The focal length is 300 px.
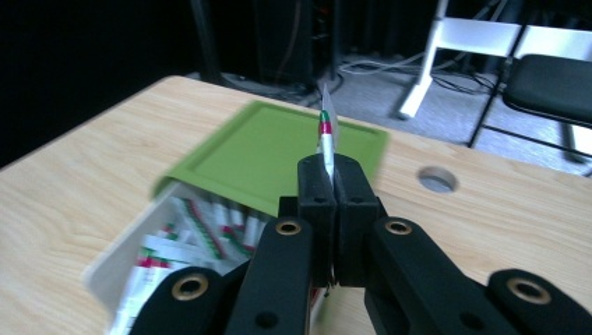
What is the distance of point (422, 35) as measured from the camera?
6.498 ft

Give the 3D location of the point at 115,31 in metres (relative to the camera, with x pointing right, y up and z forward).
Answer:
(-0.516, 0.389, 0.861)

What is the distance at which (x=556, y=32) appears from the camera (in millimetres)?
1347

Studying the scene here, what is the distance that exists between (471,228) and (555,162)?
1308 millimetres

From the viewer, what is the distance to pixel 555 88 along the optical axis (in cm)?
88.2

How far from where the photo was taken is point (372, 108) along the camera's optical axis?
1.679 meters

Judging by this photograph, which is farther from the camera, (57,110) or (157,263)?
(57,110)

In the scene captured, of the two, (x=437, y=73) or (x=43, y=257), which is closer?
(x=43, y=257)

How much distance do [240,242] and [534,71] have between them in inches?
45.65

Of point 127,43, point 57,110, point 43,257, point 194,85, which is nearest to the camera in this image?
point 43,257

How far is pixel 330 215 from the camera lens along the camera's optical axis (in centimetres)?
7.9

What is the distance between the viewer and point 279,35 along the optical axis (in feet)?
5.169

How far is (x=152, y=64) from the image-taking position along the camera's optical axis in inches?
39.86

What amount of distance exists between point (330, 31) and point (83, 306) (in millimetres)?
1901

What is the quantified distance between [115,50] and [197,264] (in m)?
0.895

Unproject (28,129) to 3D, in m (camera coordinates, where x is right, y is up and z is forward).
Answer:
(-0.628, 0.090, 0.709)

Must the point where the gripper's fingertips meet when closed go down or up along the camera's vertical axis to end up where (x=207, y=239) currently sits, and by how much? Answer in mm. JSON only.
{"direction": "down", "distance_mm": 46}

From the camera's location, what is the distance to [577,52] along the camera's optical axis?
132.5cm

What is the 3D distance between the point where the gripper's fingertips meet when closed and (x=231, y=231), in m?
0.137

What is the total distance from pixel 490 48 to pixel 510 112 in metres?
0.353

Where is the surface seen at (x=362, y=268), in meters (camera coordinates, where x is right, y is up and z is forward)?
(0.018, -0.027, 0.081)

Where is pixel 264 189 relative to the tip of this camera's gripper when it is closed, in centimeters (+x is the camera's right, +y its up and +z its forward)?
(-3.0, -0.9, 10.0)

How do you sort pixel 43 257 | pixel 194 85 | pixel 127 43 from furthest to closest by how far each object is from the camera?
pixel 127 43
pixel 194 85
pixel 43 257

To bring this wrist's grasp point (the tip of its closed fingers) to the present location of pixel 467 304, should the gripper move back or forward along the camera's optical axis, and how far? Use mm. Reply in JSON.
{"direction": "back", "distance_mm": 62}

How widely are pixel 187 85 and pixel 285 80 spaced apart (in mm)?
1187

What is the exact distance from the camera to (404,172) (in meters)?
0.405
